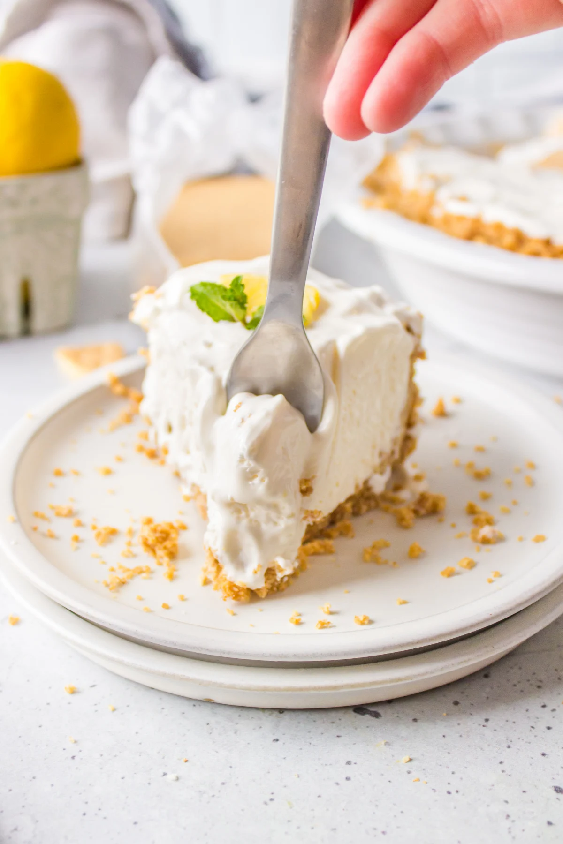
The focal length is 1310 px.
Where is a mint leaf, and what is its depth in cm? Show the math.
Pixel: (221, 299)
Endpoints: (190, 291), (246, 306)
Size in pixels = √((246 − 190)² + (306 − 291)²) = 58 px
Actual size ≈ 2.0 cm
Depth = focal length × actual size / size in pixels = 1310 × 2.0 / 58 = 45.2 cm
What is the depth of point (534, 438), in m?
0.514
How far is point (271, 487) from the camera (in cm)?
41.9
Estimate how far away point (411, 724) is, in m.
0.398
